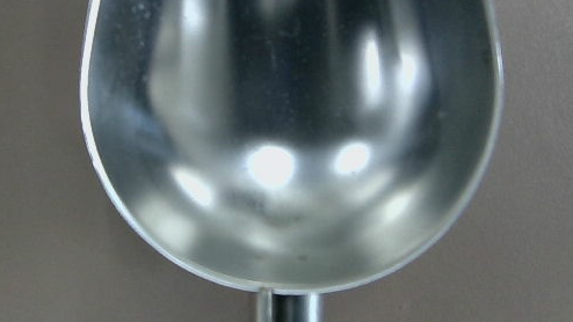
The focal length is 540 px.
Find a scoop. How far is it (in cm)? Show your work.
Position in the image: (290, 71)
Opposite edges: (81, 97), (500, 97)
Size in the image = 500 - 81 = 419 px
Actual size ~ 11.6 cm
Distance from the camera = focal length * actual size / size in the image = 540 * 11.6 / 419 = 14.9 cm
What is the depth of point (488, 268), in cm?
18.3
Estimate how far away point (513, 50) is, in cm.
17.5
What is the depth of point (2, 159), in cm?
18.4
